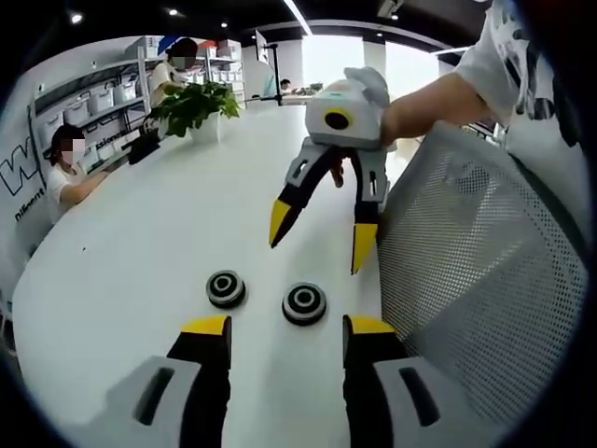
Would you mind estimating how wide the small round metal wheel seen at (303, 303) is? I'd put it at 4 centimetres.
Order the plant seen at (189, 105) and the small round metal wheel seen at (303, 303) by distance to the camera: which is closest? The closer one is the small round metal wheel.
